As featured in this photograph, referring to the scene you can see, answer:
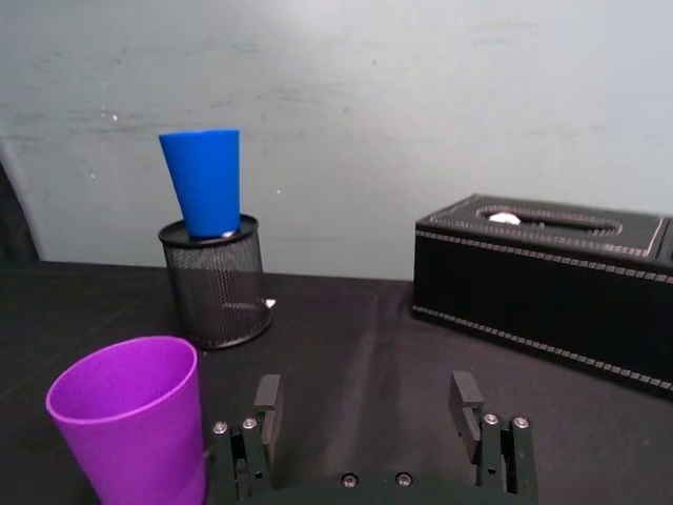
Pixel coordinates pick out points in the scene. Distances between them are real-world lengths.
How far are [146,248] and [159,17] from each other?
1.480ft

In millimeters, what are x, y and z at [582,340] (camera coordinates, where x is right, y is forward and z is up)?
(181, 302, -64)

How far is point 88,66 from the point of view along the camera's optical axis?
0.771m

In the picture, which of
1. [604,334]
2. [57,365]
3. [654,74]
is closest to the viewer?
[604,334]

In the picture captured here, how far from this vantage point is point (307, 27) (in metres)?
0.653

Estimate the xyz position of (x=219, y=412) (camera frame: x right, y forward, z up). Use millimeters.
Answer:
(-80, 284, -110)

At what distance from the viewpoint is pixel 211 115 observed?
0.745m

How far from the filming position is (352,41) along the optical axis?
0.644 m

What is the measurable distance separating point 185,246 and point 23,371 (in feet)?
0.566

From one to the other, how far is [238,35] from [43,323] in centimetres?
52.7

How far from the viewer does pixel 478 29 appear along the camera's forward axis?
596 millimetres

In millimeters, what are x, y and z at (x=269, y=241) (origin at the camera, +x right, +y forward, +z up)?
(-129, 812, 23)

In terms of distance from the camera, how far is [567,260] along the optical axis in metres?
0.290

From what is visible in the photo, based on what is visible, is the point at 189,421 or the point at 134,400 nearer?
the point at 189,421

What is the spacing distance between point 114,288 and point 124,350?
31.3 centimetres

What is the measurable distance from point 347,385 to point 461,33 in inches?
21.44

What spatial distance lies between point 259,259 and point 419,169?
408mm

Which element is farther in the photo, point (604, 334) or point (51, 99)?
point (51, 99)

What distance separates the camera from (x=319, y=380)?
31.2cm

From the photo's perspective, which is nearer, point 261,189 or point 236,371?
point 236,371

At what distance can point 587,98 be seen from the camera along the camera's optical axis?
1.945 ft

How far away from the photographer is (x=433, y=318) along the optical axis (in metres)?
0.383

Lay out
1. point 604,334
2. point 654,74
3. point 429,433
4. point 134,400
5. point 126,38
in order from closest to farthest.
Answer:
point 134,400
point 429,433
point 604,334
point 654,74
point 126,38
